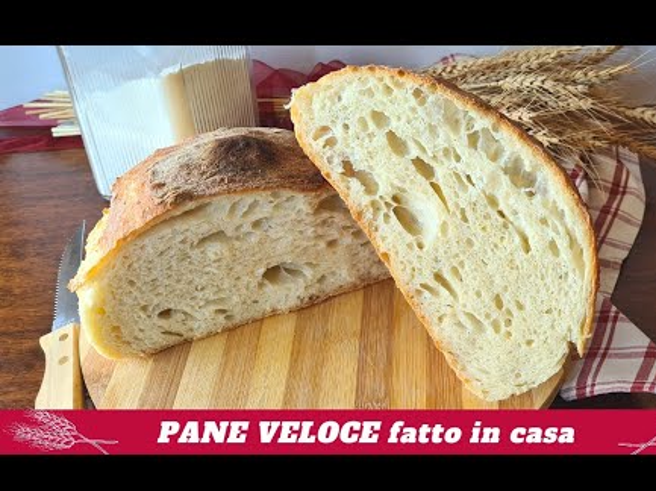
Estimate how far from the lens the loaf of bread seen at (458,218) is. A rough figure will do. About 0.75 m from the camera.
